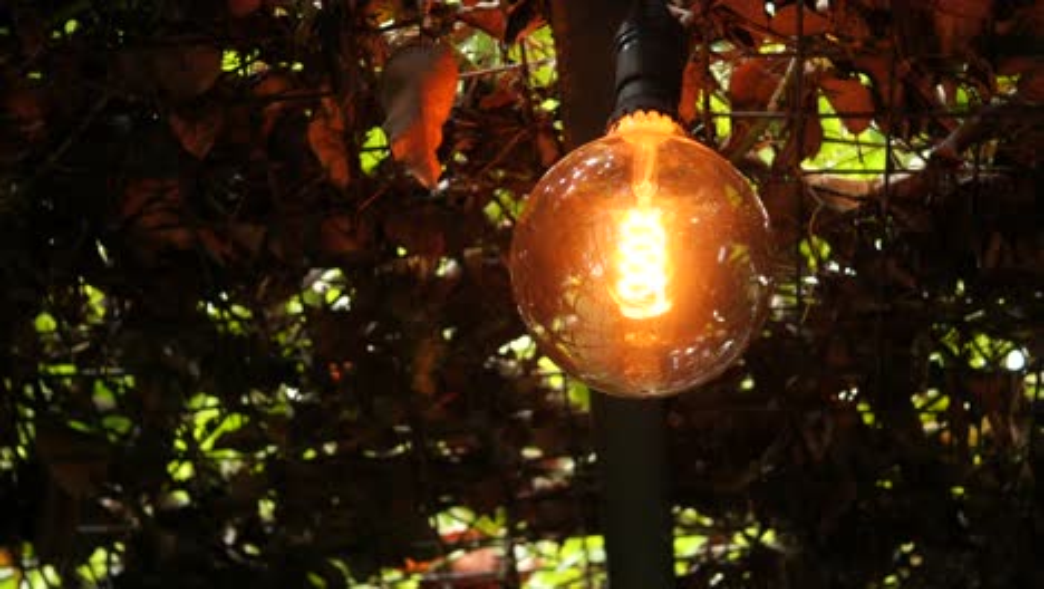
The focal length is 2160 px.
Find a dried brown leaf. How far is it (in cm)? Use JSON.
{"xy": [418, 105], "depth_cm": 113.8}
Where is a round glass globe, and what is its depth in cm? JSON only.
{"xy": [643, 262], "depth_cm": 102.0}
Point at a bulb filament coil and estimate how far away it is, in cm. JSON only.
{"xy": [641, 264], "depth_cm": 102.0}
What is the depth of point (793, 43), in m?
1.246
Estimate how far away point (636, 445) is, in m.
1.323
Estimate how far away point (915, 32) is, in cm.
122.8
